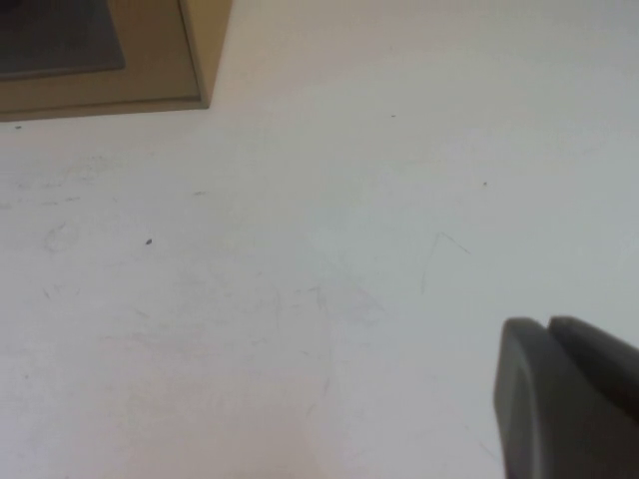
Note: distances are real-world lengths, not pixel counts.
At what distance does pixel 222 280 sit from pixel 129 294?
47 millimetres

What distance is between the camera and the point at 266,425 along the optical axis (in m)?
0.24

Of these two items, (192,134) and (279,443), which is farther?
(192,134)

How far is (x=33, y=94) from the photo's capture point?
0.42 m

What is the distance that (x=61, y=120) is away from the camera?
437mm

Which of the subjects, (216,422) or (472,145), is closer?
(216,422)

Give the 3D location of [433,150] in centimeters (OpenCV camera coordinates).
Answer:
(7.6, -6.0, 37.4)

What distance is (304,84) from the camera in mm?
447

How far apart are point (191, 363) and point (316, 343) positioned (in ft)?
0.19

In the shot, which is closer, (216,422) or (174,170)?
(216,422)

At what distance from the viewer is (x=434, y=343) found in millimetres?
267

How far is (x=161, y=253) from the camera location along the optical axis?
0.33 m

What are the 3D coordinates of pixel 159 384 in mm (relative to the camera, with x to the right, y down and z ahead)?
(-66, 61, 265)

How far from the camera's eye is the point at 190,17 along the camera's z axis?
383 millimetres

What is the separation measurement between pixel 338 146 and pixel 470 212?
0.10 metres

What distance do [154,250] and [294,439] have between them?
0.460ft

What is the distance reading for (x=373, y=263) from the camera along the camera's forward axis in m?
0.31

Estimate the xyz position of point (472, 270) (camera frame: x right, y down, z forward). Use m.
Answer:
(0.079, 0.012, 0.297)

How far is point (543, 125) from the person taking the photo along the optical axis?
0.38 meters

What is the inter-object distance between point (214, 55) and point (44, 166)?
0.489 feet

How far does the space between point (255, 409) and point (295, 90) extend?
10.42 inches
